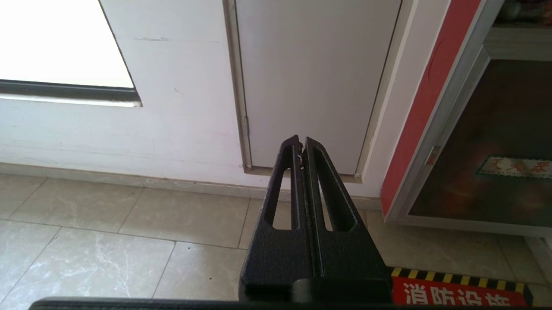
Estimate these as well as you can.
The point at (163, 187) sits 1.5 m from the camera.
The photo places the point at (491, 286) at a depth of 1.1 m.
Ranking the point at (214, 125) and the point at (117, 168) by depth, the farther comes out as the point at (117, 168).
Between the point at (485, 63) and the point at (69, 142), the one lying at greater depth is the point at (69, 142).
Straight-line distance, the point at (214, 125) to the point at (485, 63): 0.9 m.
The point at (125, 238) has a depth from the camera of 1.3 m.
